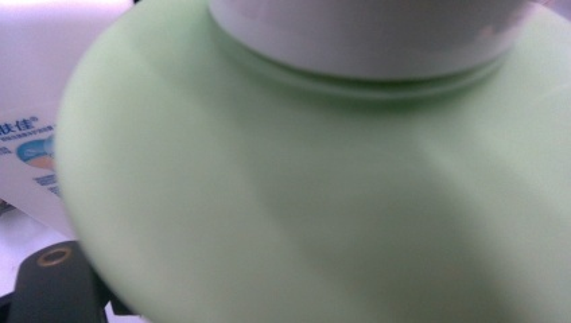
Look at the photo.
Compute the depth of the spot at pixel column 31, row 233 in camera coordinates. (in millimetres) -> 253
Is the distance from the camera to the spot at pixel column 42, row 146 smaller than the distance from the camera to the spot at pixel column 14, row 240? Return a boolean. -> True
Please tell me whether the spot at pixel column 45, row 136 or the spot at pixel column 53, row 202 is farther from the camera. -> spot at pixel column 53, row 202
